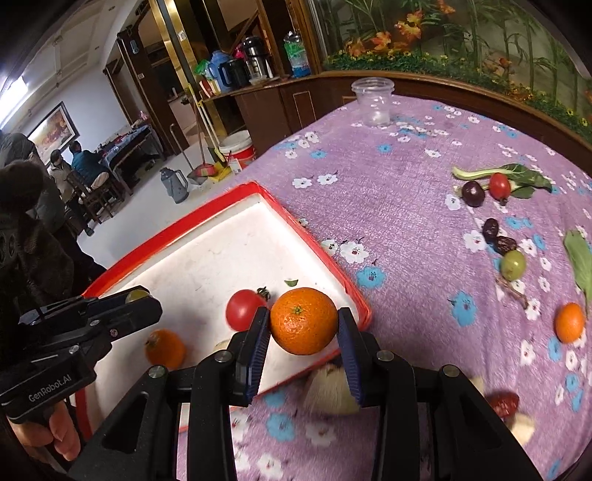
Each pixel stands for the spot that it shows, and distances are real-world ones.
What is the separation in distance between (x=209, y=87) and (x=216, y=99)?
163mm

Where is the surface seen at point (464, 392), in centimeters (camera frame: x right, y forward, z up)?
(5.4, 5.1, -4.6)

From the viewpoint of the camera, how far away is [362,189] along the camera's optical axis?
24.5 cm

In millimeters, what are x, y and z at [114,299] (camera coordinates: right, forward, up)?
(-133, 118, -31)

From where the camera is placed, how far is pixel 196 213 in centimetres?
23.7

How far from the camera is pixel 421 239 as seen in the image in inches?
7.38

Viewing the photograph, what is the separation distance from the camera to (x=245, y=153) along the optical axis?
1673 millimetres

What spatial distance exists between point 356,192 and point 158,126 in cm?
356.5

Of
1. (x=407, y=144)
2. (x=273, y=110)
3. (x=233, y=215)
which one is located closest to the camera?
(x=233, y=215)

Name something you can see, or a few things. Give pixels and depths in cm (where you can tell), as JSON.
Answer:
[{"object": "green fruit", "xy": [513, 265]}, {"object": "small orange", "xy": [570, 323]}, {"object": "red tomato", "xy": [500, 186]}, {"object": "clear plastic cup", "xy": [374, 101]}, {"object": "dark plum", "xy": [473, 193], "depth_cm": 18.7}]

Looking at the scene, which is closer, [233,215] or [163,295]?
[163,295]

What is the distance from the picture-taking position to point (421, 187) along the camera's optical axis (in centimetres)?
22.6

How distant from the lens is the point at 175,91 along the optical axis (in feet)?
10.667

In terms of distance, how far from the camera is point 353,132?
0.348 meters

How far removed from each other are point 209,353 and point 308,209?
17.6 centimetres

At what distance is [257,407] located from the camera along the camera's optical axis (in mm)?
133

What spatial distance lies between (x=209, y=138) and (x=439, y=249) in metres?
2.223

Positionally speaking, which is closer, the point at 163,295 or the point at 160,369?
the point at 160,369
